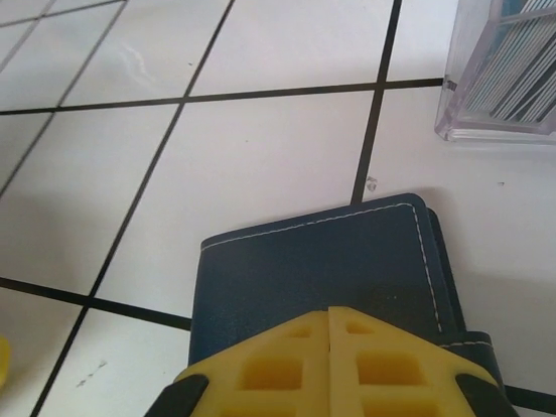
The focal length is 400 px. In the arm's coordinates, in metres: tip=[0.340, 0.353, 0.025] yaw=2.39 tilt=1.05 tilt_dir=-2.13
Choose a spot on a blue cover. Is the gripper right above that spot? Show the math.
Blue cover: pixel (366, 257)
Going straight down, the gripper lands at: (356, 349)
Offset right in the picture ≈ 0.008 m
Offset up in the picture ≈ 0.021 m
Picture right, in the arm's axes = (cos(yaw), sin(yaw)) = (cos(2.39), sin(2.39)) = (-0.731, 0.683)
Picture up, in the arm's axes = (-sin(yaw), cos(yaw)) = (-0.683, -0.731)
Move = offset right × picture right + offset up × picture up = 0.008 × (-0.731, 0.683) + 0.021 × (-0.683, -0.731) = (-0.020, -0.010) m
Goal = tip + move = (0.340, 0.353) + (-0.020, -0.010) = (0.320, 0.343) m
Distance to move = √((-0.020)² + (-0.010)²) = 0.022 m
Lined up (within 0.02 m)? 0.022 ≥ 0.02, so no
